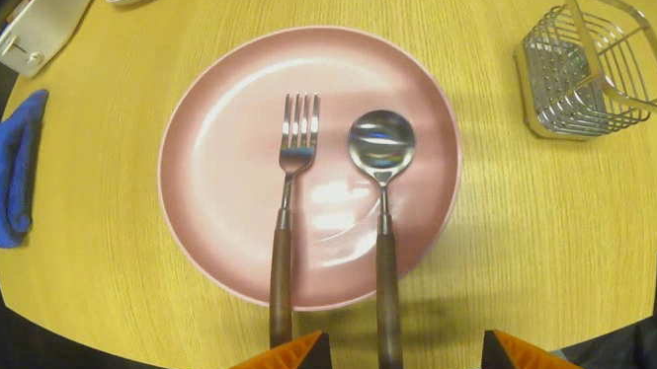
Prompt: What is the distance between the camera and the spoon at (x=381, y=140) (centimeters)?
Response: 20.3 cm

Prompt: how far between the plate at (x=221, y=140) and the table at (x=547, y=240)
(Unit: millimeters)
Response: 254 mm

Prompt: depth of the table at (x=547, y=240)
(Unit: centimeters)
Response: 18.9 cm

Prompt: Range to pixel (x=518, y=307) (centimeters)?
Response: 18.3 cm

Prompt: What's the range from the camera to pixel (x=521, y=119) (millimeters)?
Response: 209 mm

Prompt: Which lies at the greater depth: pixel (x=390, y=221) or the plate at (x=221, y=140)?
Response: the plate at (x=221, y=140)

